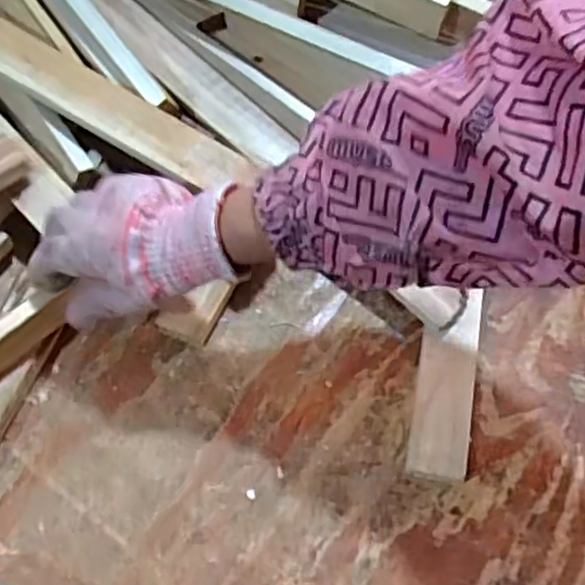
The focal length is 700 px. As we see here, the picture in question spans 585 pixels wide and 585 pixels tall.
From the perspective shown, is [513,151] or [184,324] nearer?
[513,151]

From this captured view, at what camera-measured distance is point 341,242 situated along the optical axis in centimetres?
37.8

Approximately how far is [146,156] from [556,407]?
14.07 inches

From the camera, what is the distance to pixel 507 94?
1.084 ft

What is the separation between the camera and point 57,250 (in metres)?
0.453

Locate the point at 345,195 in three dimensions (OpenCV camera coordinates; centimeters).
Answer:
(2.7, -5.1, 36.5)

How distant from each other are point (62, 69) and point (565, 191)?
387 millimetres

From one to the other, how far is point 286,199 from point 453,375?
0.221 m

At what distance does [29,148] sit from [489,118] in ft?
1.172

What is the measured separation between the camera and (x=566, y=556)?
1.640 feet

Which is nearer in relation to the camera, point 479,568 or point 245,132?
point 479,568

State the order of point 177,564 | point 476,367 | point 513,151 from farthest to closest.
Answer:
1. point 476,367
2. point 177,564
3. point 513,151

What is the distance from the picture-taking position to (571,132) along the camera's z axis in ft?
0.982

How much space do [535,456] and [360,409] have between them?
12.7 cm

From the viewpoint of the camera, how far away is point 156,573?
48.3 cm

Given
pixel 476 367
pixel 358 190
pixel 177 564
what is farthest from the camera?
pixel 476 367

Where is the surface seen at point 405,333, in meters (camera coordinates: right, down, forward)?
(0.087, 0.030, 0.560)

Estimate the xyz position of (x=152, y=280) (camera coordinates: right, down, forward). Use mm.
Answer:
(-87, -8, 431)

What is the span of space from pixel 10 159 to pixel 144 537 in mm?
285

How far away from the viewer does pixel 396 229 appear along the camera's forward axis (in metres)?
0.362

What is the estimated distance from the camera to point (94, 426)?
20.48 inches

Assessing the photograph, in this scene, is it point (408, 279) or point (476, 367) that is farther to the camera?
point (476, 367)

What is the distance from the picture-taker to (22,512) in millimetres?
493
